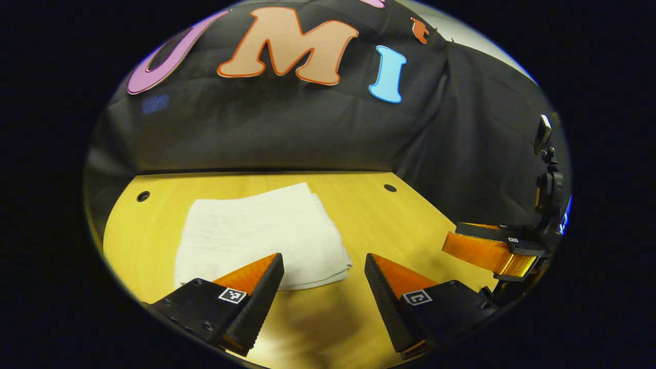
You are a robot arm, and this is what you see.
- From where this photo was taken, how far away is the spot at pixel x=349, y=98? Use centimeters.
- 17.5 centimeters
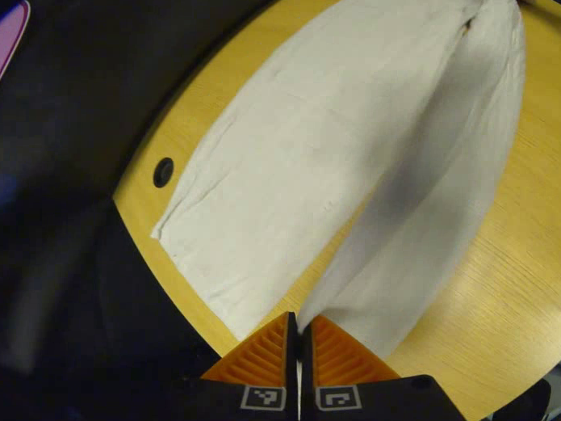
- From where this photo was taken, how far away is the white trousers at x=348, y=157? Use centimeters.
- 21.7 centimeters
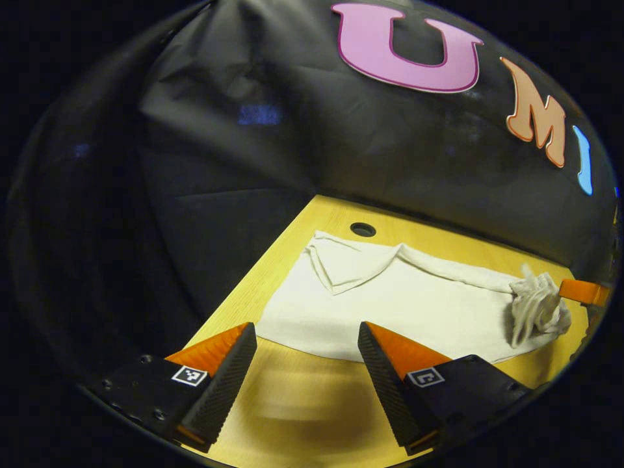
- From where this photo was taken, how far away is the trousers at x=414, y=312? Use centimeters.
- 24.2 centimeters
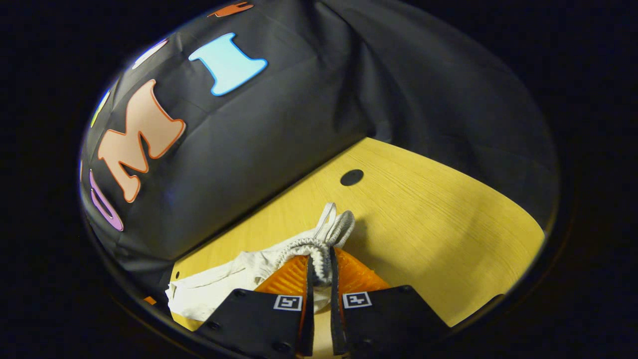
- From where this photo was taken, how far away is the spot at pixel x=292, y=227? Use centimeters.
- 30.9 centimeters
